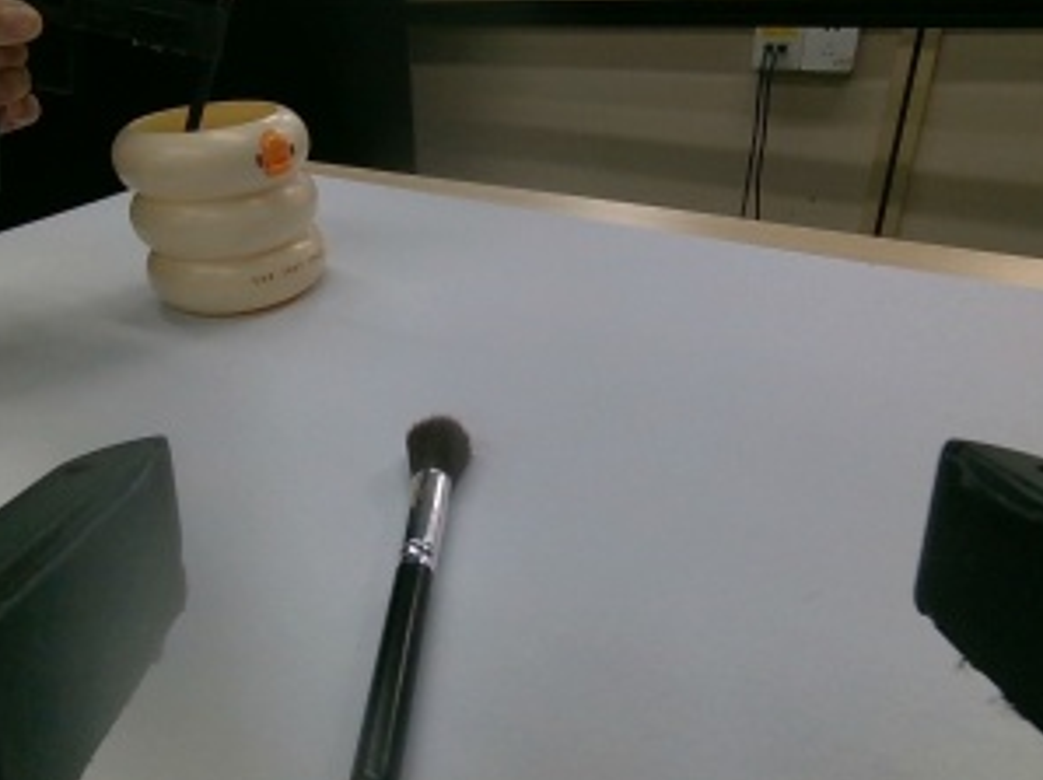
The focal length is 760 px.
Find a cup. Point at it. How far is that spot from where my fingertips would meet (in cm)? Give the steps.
Where the fingertips would meet: at (538, 470), depth ~ 11.2 cm
Cup: at (225, 201), depth ~ 39.0 cm
Forward = object depth - fingertip depth = 39.0 - 11.2 = 27.8 cm
Right of the fingertips ~ -13.8 cm
Down from the fingertips ~ -11.8 cm
Distance = sqrt(forward**2 + right**2 + down**2) = sqrt(27.8**2 + (-13.8)**2 + (-11.8)**2) = 33.2 cm
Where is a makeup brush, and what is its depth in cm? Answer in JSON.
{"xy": [435, 438], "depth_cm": 28.3}
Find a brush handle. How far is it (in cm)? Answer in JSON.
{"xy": [393, 676], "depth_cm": 20.1}
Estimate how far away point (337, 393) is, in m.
0.346
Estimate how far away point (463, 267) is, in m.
0.463
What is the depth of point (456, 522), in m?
0.267
